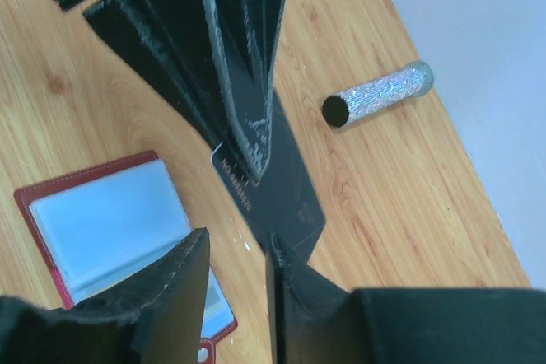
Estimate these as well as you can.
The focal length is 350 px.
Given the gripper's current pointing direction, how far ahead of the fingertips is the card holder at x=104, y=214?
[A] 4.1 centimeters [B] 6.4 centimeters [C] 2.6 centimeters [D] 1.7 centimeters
[B] 6.4 centimeters
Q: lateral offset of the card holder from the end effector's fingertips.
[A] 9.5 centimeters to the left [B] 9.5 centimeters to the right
[A] 9.5 centimeters to the left
